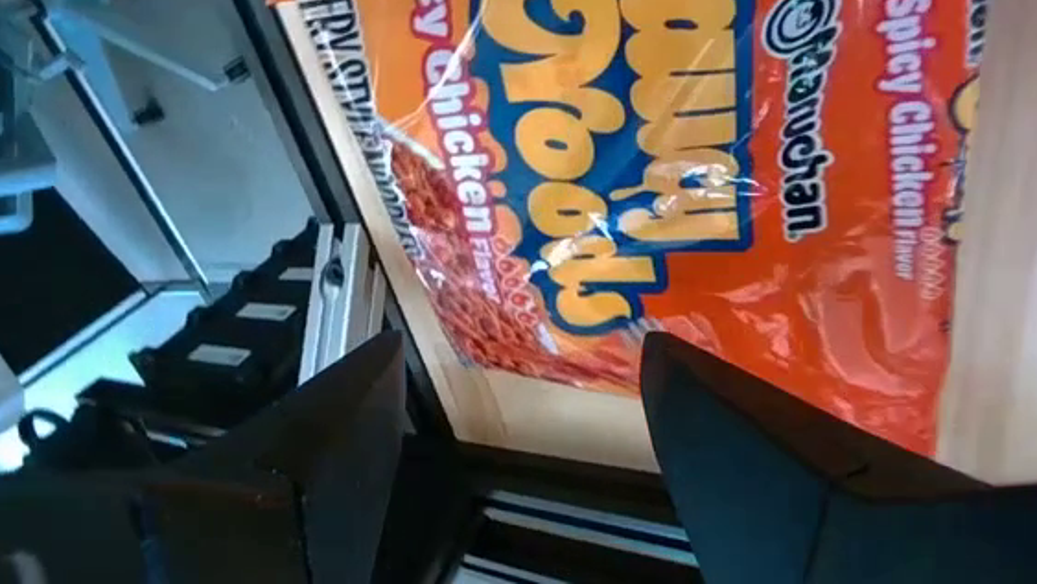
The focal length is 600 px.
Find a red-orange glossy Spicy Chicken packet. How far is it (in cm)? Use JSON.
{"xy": [686, 161], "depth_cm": 10.0}
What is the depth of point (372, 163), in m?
0.13
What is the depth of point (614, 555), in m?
0.23
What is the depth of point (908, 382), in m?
0.11
